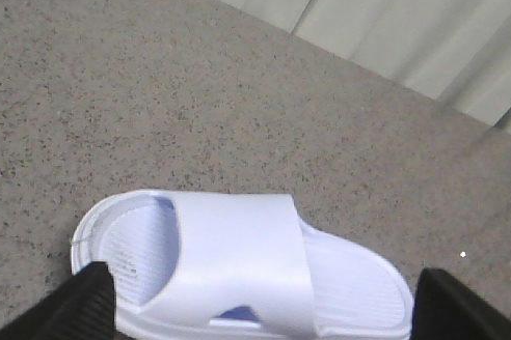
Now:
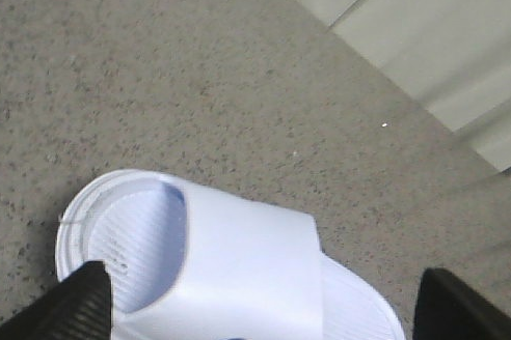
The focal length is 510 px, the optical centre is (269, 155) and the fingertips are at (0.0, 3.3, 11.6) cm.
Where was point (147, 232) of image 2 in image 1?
[149, 241]
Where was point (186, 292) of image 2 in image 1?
[187, 277]
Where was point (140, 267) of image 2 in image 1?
[148, 270]
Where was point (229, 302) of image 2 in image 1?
[225, 277]
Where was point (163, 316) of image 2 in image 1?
[171, 300]
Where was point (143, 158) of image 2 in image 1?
[137, 183]
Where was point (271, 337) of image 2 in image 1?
[267, 298]
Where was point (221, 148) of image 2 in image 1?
[206, 161]
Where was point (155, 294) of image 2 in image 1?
[162, 286]
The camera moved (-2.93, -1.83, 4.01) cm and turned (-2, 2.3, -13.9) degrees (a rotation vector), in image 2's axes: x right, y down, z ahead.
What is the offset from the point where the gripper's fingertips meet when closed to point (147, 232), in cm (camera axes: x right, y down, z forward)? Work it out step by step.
In image 1: (149, 241)
Lens distortion: small
With the camera's turn undone = (149, 241) rotated by (2, -2.3, 13.9) degrees = (113, 190)
Shift in y = 190 - 232 = -42 px
Pixels from centre = 190 - 155 = 35 px
Depth = (focal length × move down - pixels from centre × move ahead) / shift = (510 × (-1.83) - 35 × 4.01) / (-42) = (-933.3 - 140.35) / (-42) = -1073.65 / (-42) = 25.6 cm
Right of the camera = (x - centre x) × depth / focal length = (147 - 269) × 25.6 / 510 = -6.1 cm
Down from the camera = (y - centre y) × depth / focal length = (232 - 155) × 25.6 / 510 = 3.9 cm
From the fingertips = (right, down, depth) - fingertips = (-6.1, 3.9, 25.6) - (0.0, 3.3, 11.6) = (-6.1, 0.6, 14.0) cm
Between the fingers? no
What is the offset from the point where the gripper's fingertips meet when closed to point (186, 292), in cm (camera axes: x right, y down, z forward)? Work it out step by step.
In image 1: (187, 277)
Lens distortion: small
With the camera's turn undone = (187, 277) rotated by (2, -2.3, 13.9) degrees = (142, 234)
Shift in y = 234 - 292 = -58 px
Pixels from centre = 234 - 155 = 79 px
Depth = (focal length × move down - pixels from centre × move ahead) / shift = (510 × (-1.83) - 79 × 4.01) / (-58) = (-933.3 - 316.79) / (-58) = -1250.09 / (-58) = 21.6 cm
Right of the camera = (x - centre x) × depth / focal length = (186 - 269) × 21.6 / 510 = -3.5 cm
Down from the camera = (y - centre y) × depth / focal length = (292 - 155) × 21.6 / 510 = 5.8 cm
From the fingertips = (right, down, depth) - fingertips = (-3.5, 5.8, 21.6) - (0.0, 3.3, 11.6) = (-3.5, 2.5, 10.0) cm
Between the fingers? no
